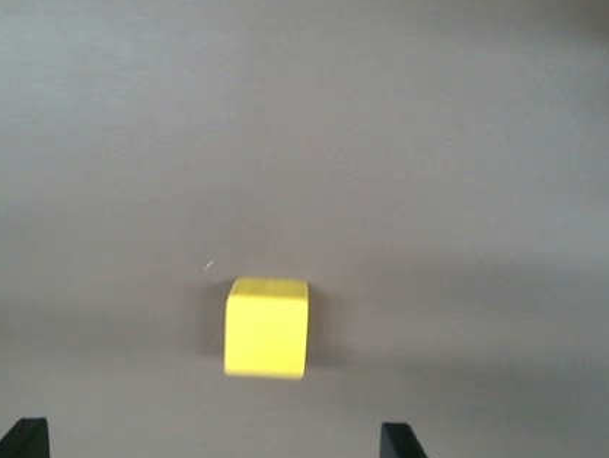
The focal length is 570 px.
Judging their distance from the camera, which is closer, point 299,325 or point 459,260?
point 299,325

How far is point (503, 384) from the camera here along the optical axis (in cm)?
39.2

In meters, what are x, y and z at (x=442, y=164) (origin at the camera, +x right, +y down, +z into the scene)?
(0.088, -0.042, 0.371)

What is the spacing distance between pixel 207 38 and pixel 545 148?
0.226m

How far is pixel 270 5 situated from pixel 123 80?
108 mm

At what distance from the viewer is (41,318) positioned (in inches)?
15.35

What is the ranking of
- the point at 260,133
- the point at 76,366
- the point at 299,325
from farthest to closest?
1. the point at 76,366
2. the point at 260,133
3. the point at 299,325

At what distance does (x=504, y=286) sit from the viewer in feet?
1.254

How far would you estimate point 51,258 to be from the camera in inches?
15.10

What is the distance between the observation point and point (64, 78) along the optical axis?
0.365m

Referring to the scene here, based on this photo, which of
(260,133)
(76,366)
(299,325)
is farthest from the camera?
(76,366)

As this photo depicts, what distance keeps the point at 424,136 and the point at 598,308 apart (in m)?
0.161

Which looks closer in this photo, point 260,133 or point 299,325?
point 299,325

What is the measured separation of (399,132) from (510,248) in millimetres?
105

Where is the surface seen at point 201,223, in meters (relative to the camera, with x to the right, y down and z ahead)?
(-0.070, -0.003, 0.379)

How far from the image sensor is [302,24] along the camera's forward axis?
1.178 feet

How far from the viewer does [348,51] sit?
1.185 feet

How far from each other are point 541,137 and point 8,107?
1.155 feet

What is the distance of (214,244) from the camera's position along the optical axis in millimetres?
381

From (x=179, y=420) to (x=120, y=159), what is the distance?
19.1 centimetres

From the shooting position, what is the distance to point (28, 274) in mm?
385

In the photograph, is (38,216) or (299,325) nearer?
(299,325)

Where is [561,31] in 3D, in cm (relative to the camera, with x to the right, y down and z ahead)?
(15.7, -12.1, 35.9)
